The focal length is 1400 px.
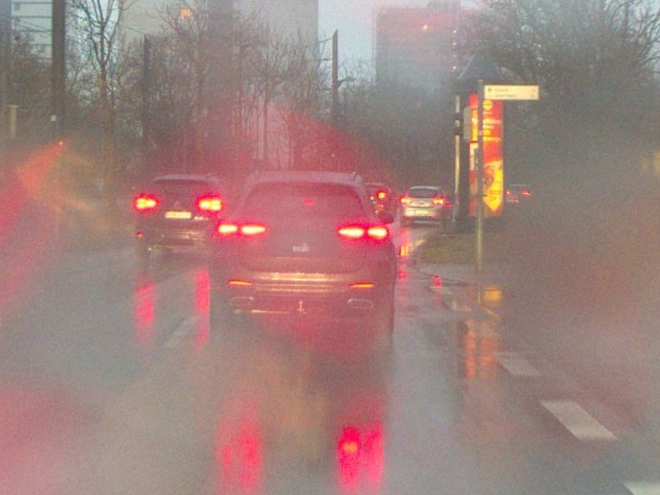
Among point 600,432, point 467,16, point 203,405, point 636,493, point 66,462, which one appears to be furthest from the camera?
point 467,16

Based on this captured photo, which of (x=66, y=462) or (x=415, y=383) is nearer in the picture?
(x=66, y=462)

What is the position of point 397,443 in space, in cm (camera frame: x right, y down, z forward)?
(62, 172, 1304)

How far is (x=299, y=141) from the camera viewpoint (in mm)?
12986

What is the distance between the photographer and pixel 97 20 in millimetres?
35542

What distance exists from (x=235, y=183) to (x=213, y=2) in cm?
3382

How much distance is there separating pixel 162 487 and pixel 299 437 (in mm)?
1308

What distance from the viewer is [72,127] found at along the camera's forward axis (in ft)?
100

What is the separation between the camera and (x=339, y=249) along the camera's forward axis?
1309 cm

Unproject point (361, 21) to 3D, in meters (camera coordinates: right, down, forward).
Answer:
(0.59, -4.01, 25.98)

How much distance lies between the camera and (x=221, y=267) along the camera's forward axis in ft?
42.6

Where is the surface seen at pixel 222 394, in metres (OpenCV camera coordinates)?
(-0.98, 1.28, 12.86)

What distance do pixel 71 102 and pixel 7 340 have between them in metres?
5.83

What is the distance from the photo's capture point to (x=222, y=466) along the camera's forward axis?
1293 cm

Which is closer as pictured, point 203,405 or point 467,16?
point 203,405

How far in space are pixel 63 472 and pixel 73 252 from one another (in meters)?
22.9

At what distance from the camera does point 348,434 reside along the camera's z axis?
12934 millimetres

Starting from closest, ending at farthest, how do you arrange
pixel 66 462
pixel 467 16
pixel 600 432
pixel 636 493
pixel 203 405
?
pixel 636 493, pixel 66 462, pixel 600 432, pixel 203 405, pixel 467 16

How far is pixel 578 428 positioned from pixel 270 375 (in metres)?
4.47

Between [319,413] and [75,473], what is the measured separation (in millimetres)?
5709

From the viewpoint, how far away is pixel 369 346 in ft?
42.7

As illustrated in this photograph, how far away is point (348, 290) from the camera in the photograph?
42.7 ft

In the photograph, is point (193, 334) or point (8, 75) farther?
point (8, 75)
